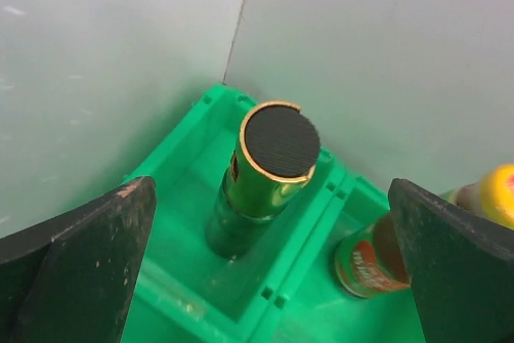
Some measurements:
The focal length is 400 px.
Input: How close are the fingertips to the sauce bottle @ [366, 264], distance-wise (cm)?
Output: approx. 16.8 centimeters
